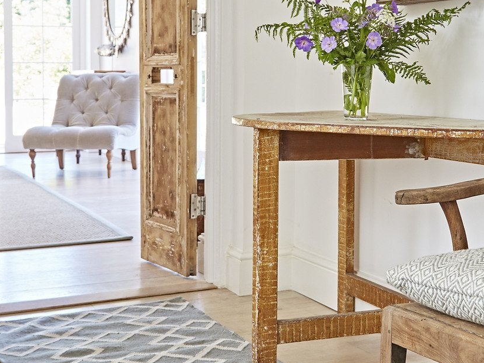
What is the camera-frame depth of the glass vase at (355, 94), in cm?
298.0
